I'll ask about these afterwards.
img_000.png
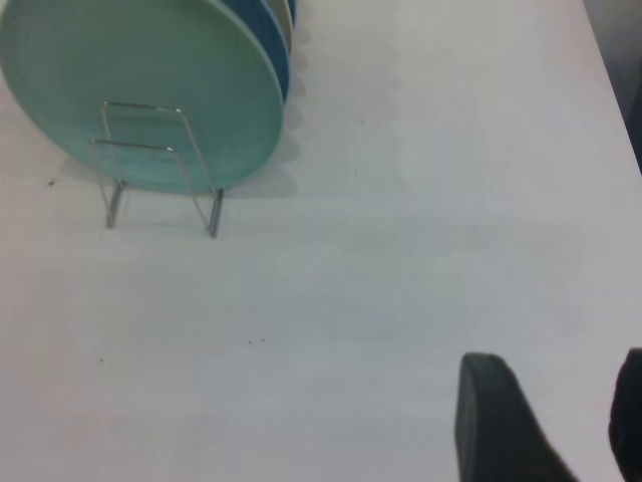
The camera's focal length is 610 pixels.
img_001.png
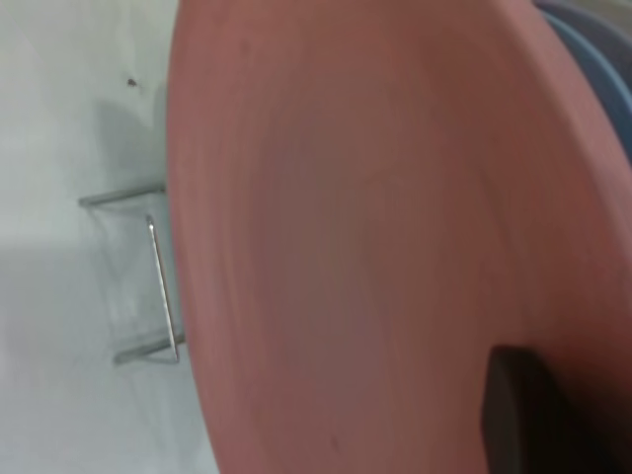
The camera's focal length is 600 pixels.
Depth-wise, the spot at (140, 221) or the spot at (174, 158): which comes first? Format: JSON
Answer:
{"value": "spot at (174, 158)"}
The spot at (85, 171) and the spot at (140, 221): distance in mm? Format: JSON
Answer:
{"value_mm": 39}
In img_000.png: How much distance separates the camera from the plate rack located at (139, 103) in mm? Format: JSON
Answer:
{"value_mm": 446}
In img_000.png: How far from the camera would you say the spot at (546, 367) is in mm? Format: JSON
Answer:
{"value_mm": 441}
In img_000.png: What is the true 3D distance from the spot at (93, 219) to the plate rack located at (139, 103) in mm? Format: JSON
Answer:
{"value_mm": 114}
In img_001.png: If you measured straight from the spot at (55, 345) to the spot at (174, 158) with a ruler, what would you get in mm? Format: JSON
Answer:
{"value_mm": 124}
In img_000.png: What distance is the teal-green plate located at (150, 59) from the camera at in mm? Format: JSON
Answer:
{"value_mm": 413}
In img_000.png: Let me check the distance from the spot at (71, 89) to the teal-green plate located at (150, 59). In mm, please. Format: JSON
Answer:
{"value_mm": 75}
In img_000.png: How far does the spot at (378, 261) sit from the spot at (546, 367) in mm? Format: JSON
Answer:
{"value_mm": 144}
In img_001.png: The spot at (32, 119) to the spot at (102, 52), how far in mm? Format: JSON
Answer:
{"value_mm": 53}
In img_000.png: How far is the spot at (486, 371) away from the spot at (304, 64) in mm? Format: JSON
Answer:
{"value_mm": 530}
